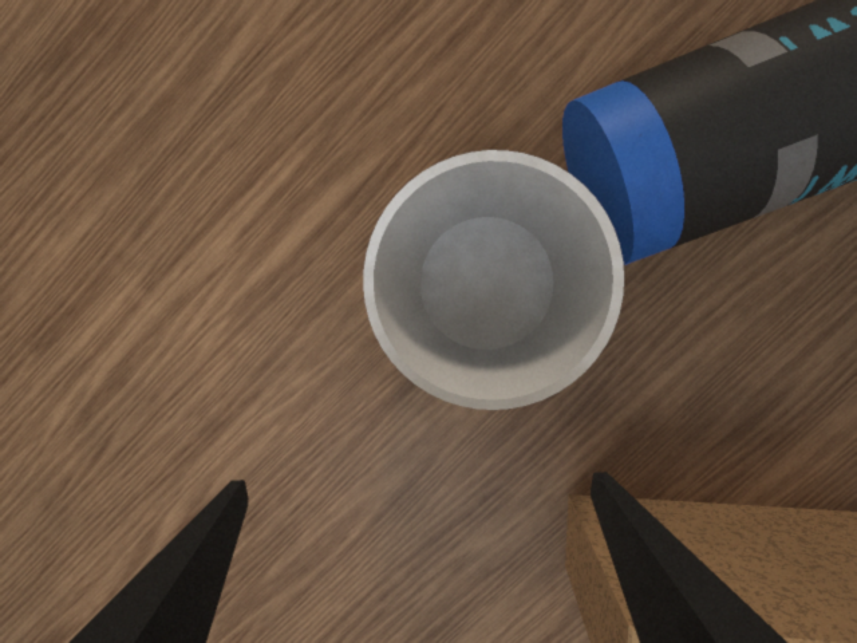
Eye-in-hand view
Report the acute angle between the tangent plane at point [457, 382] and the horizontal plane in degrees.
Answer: 84
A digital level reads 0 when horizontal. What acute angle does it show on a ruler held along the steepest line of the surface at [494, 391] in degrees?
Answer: 85
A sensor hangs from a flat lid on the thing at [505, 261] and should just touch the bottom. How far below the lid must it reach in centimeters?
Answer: 5
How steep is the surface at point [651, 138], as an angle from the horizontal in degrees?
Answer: 8
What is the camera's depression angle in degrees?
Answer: 84
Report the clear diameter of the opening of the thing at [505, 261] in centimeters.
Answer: 7
